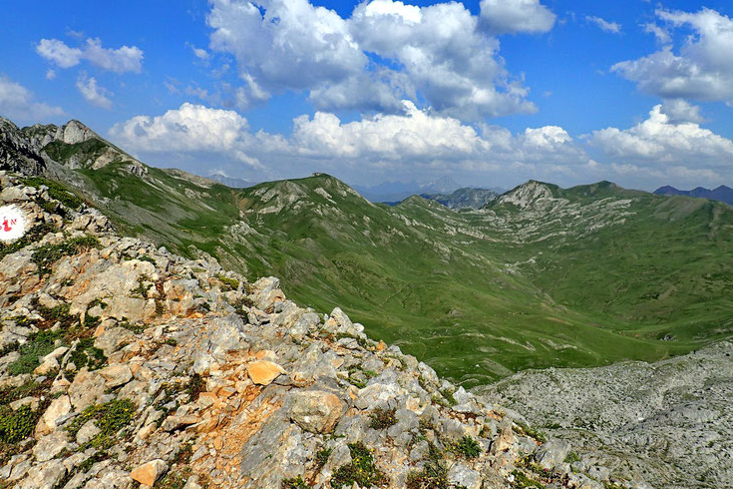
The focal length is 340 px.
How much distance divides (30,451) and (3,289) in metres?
15.0

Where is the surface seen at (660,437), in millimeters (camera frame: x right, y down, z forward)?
(44473, 29214, 51692)

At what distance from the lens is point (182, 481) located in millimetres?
13852

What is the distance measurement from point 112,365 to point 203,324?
17.0ft

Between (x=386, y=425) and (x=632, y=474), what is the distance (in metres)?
32.0

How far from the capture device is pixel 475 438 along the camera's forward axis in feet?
59.7

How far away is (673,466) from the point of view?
143 feet

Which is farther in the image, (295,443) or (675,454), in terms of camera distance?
(675,454)

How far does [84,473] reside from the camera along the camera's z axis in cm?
1418

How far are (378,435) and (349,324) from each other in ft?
37.2

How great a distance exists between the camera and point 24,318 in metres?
21.6

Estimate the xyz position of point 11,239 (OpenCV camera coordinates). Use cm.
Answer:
(-2837, -41, 2785)

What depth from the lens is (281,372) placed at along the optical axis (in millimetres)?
18383

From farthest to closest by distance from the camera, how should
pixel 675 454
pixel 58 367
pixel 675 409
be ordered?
pixel 675 409, pixel 675 454, pixel 58 367

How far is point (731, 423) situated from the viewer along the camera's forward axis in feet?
185

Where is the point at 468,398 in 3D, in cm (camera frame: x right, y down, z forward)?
(726, 1100, 2451)

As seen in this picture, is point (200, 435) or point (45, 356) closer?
point (200, 435)

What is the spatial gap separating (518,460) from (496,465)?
5.84 feet

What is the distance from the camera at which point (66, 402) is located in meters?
17.3

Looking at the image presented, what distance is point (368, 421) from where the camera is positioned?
666 inches

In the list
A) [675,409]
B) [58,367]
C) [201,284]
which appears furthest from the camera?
[675,409]

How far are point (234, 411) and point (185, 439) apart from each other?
86.1 inches
